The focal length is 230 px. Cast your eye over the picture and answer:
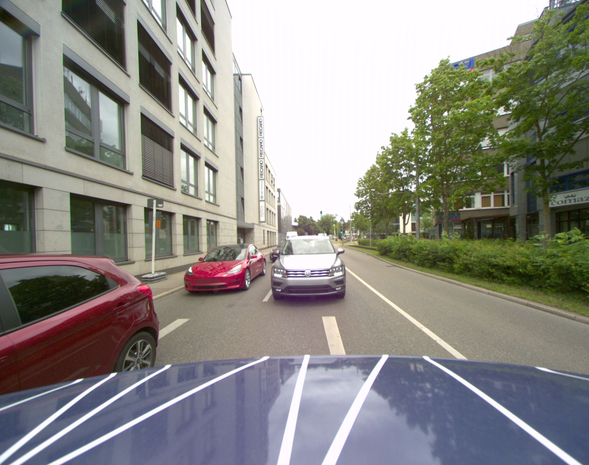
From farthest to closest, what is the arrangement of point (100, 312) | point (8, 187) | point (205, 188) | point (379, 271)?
point (205, 188)
point (379, 271)
point (8, 187)
point (100, 312)

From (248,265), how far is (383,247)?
12.0m

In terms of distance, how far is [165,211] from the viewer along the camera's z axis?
1034 centimetres

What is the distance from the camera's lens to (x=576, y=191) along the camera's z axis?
12.4m

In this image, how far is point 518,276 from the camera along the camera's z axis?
5690 millimetres

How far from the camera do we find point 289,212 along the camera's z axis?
7884cm

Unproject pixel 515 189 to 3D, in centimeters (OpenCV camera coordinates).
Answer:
(1896, -369, 1887)

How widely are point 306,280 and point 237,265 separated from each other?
128 inches

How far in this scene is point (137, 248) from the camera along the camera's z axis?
340 inches

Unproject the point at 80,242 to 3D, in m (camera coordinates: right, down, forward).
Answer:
(-5.90, 0.30, 6.79)

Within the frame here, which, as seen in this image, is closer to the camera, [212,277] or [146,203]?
[212,277]

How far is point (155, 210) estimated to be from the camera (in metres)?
8.75

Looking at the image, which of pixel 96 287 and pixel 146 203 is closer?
pixel 96 287

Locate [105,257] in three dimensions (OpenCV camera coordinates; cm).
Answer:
(-585, 78, 757)

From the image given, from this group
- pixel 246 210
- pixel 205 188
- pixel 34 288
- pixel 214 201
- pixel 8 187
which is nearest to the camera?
pixel 34 288

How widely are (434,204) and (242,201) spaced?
21.1 m

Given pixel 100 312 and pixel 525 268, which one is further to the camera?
pixel 525 268

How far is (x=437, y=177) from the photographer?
2071 cm

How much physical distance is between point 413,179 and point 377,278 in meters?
21.3

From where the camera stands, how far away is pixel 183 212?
38.8 feet

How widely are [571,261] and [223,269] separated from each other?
852 cm

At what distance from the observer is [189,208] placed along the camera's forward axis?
12.4 m

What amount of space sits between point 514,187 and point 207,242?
25.0 meters
